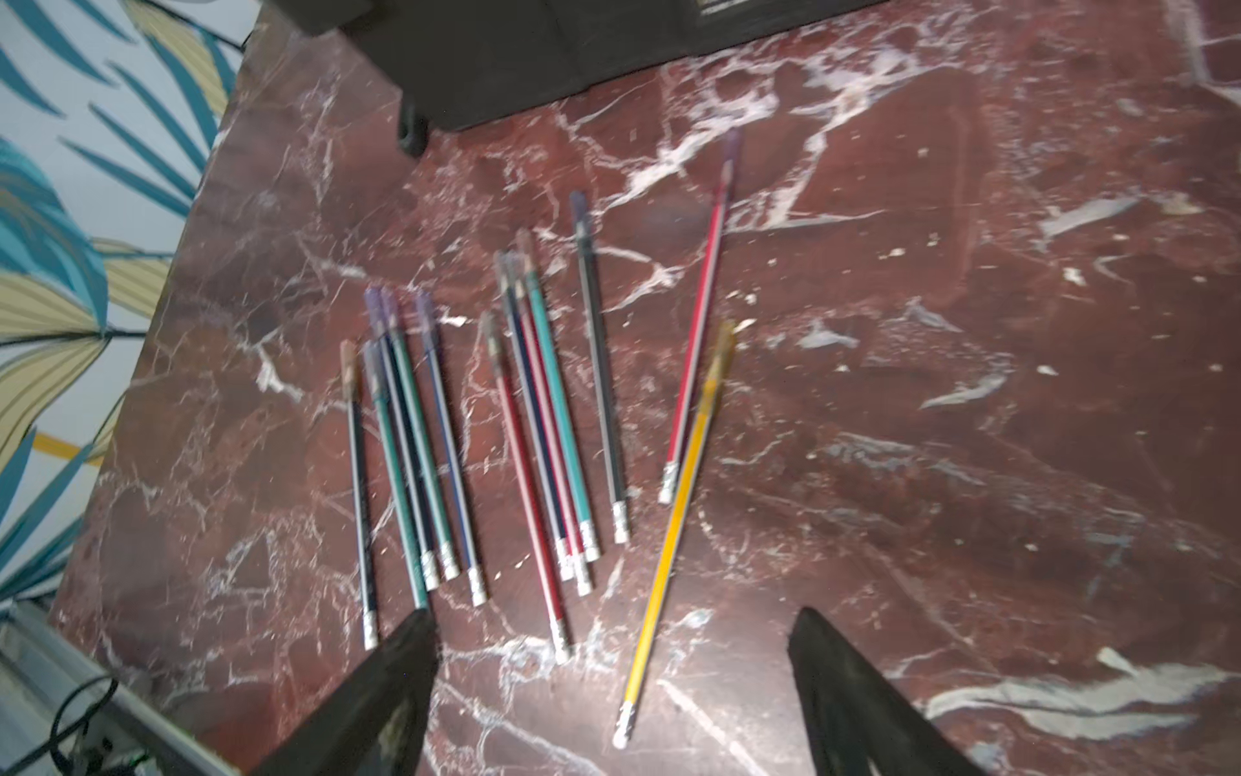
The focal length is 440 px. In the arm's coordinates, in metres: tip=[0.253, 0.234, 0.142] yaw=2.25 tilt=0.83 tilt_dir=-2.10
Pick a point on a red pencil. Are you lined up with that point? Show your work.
Red pencil: pixel (553, 602)
Spot straight below the gripper: (709, 574)
Offset right in the image ≈ -0.082 m
Offset up in the image ≈ -0.016 m
Image right, in the arm's axes = (cos(yaw), sin(yaw)) = (cos(2.25), sin(2.25)) = (-0.628, 0.778)
Image up, in the arm's axes = (-sin(yaw), cos(yaw)) = (-0.778, -0.628)
Move = offset right * image right + offset up * image up = -0.082 * (-0.628, 0.778) + (-0.016) * (-0.778, -0.628) = (0.064, -0.054) m
New position = tip + move = (0.253, 0.234) + (0.064, -0.054) = (0.317, 0.180) m
Distance to move = sqrt(0.064^2 + (-0.054)^2) = 0.084 m
Lined up (within 0.02 m)? 0.084 >= 0.02, so no
